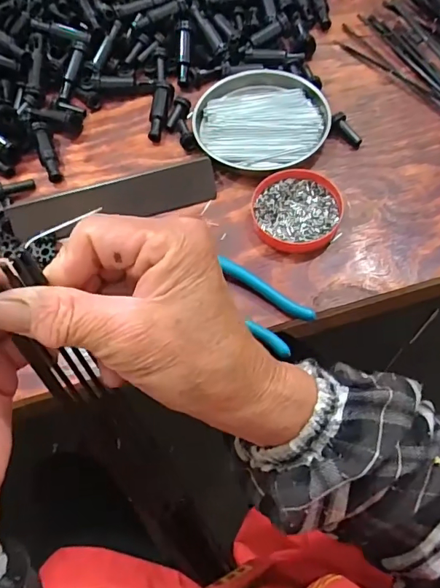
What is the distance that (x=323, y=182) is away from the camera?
1.417ft

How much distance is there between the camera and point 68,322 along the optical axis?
0.19m

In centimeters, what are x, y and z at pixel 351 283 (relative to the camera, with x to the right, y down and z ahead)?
(11.2, -0.9, 39.6)

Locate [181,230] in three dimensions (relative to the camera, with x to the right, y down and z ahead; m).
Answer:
(-0.016, -0.027, 0.194)

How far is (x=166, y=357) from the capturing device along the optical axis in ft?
0.61

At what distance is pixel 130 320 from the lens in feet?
0.60

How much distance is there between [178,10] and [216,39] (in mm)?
57

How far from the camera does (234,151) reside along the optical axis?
46.7cm

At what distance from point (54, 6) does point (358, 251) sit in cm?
45.0

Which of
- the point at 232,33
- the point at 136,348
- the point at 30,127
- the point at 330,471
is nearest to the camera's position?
the point at 136,348

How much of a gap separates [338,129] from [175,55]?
0.20 metres

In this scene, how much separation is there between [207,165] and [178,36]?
184 mm

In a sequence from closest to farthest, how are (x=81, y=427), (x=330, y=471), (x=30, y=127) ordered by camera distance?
(x=330, y=471) → (x=30, y=127) → (x=81, y=427)

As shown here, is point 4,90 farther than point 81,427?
No

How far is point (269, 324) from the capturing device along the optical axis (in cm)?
37.6

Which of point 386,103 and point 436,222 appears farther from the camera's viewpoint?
point 386,103

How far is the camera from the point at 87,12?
525 mm

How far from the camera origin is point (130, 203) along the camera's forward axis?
430 millimetres

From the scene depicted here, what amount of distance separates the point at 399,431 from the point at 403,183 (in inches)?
11.64

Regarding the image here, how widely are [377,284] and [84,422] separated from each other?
397 mm

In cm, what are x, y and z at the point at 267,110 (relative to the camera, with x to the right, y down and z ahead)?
(5.0, -19.1, 48.4)

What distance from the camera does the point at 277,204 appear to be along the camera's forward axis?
43.0 cm

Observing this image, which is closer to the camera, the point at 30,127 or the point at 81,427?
the point at 30,127
